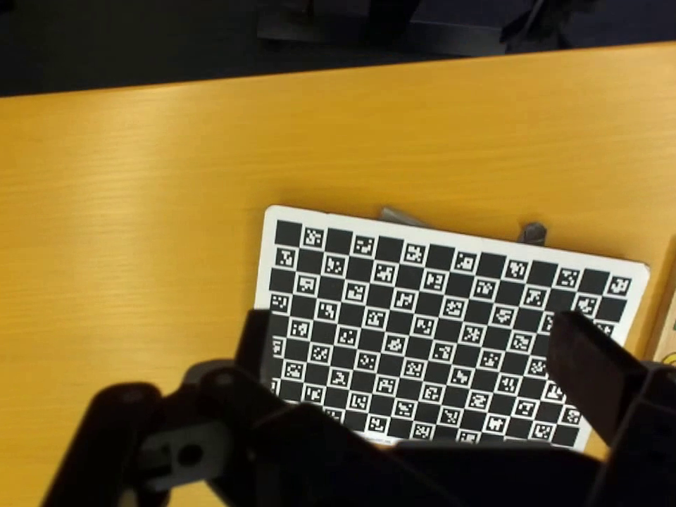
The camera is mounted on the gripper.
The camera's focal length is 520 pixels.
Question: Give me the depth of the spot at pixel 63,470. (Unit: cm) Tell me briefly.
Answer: The camera sees the spot at pixel 63,470 at a depth of 8.5 centimeters.

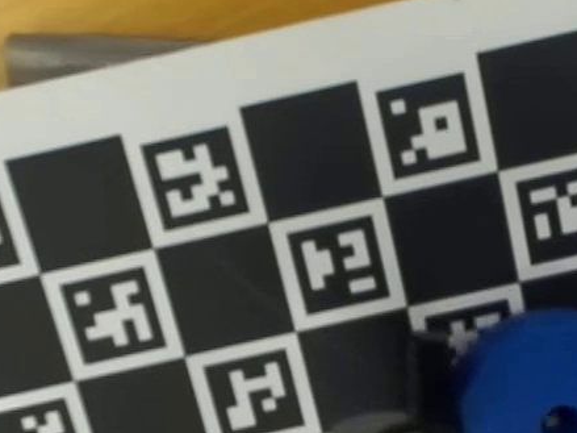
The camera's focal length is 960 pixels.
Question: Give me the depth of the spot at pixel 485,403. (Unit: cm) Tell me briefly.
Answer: The camera sees the spot at pixel 485,403 at a depth of 15.8 centimeters.

